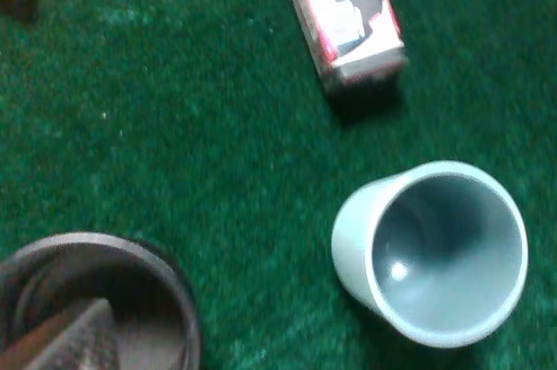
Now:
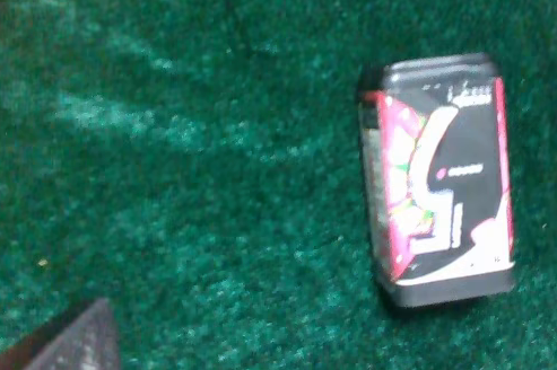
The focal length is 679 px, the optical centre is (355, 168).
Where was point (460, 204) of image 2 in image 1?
[357, 7]
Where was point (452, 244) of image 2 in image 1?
[359, 33]
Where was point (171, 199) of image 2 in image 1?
[177, 64]
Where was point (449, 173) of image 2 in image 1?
out of view
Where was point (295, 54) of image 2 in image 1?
out of view
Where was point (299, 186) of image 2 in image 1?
[260, 43]
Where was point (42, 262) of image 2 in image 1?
[103, 117]
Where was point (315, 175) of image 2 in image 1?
[269, 34]
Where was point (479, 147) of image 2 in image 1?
out of view
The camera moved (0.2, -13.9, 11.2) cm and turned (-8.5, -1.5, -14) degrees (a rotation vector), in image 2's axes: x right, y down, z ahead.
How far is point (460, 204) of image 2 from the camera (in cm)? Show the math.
Match in image 1: (357, 7)
Lens distortion: small
Without the rotation = (357, 7) rotated by (8.5, 1.5, 14) degrees = (429, -95)
Parallax in y = -95 - 204 = -299 px
Pixels from centre = -95 - 168 = -263 px
Depth = (focal length × move down - pixels from centre × move ahead) / parallax = (679 × (-13.9) - (-263) × 11.2) / (-299) = (-9438.1 - (-2945.6)) / (-299) = -6492.5 / (-299) = 21.7 cm
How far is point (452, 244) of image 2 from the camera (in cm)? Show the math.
Match in image 1: (359, 33)
Lens distortion: small
Without the rotation = (359, 33) rotated by (8.5, 1.5, 14) degrees = (424, -67)
Parallax in y = -67 - 244 = -311 px
Pixels from centre = -67 - 168 = -235 px
Depth = (focal length × move down - pixels from centre × move ahead) / parallax = (679 × (-13.9) - (-235) × 11.2) / (-311) = (-9438.1 - (-2632)) / (-311) = -6806.1 / (-311) = 21.9 cm
